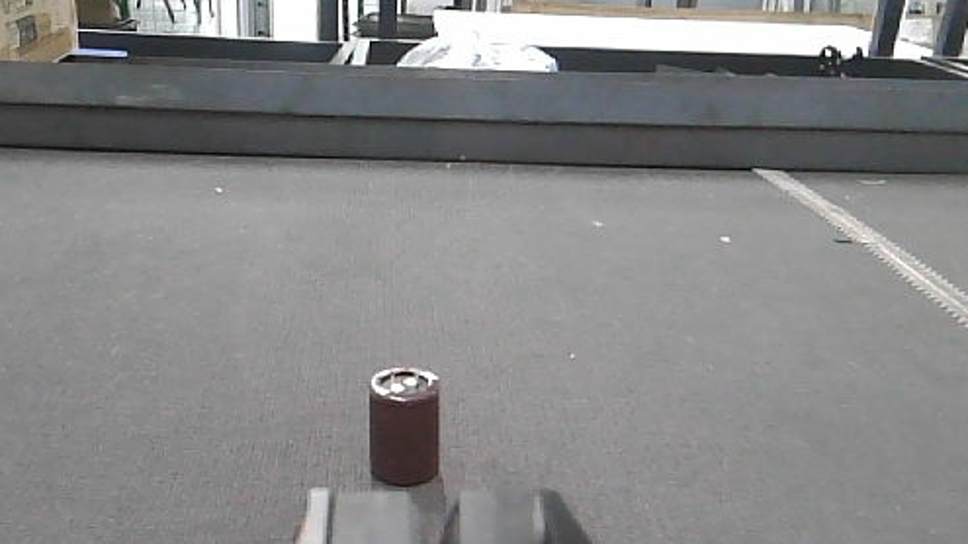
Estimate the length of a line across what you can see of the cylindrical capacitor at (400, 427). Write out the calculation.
Physical span ~ 2.9 cm
Opposite edges: (370, 427), (439, 427)
Apparent span = 439 - 370 = 69 px
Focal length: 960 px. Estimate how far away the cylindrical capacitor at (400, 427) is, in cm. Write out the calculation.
Distance = focal length * physical span / apparent span = 960 * 2.9 / 69 = 40.3 cm
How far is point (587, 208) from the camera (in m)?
0.781
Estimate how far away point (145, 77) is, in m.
0.902
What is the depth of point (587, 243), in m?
0.703
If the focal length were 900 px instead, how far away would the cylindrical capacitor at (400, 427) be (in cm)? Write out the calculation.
Distance = focal length * physical span / apparent span = 900 * 2.9 / 69 = 37.8 cm
